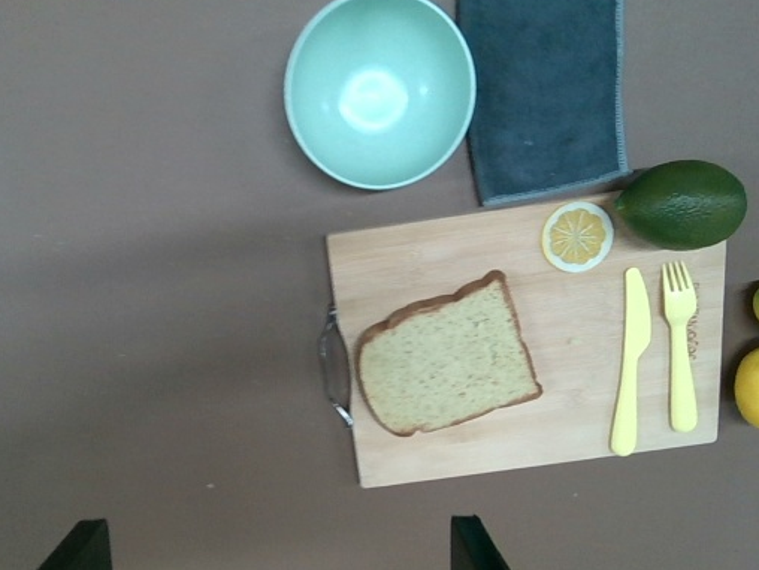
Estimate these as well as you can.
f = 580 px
Query: what is distance of the cutting board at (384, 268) to the camera
Use m.
Result: approximately 0.479 m
Query: In this picture, the cutting board is left of the gripper or right?
Result: right
Query: Does the TCP fall short of the bread after 0.5 m along its heading? True or false?
Result: false
Query: distance left right from fingers to the bread? Use m.
Result: right 0.120 m
